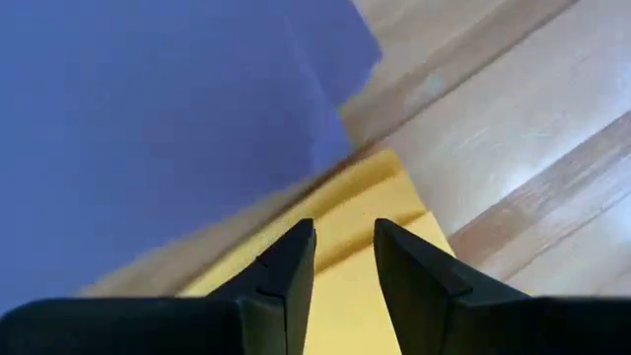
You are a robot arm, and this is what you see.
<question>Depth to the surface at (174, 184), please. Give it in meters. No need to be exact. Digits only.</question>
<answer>0.11</answer>
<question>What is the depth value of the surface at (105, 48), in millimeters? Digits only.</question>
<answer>91</answer>
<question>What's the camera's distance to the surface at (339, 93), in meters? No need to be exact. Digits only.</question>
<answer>0.12</answer>
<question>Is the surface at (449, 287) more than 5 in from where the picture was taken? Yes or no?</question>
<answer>no</answer>
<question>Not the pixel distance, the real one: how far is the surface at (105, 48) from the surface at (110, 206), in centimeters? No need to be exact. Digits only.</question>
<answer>5</answer>
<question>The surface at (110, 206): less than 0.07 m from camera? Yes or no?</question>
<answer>no</answer>
